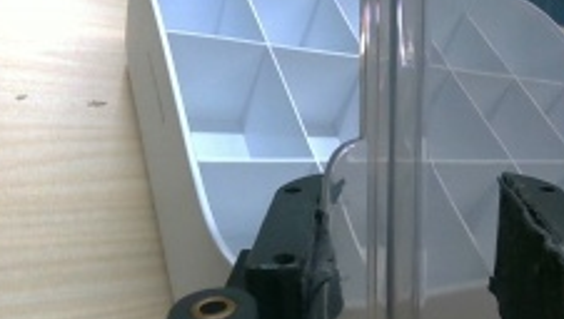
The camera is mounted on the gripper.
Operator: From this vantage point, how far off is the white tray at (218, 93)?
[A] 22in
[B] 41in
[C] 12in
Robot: C
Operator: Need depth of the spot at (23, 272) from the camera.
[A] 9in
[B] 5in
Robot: A
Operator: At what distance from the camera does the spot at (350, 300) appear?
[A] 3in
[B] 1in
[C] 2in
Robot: A
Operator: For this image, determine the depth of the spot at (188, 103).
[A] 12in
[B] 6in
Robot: A
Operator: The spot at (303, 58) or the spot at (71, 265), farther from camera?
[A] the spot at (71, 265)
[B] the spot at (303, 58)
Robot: B
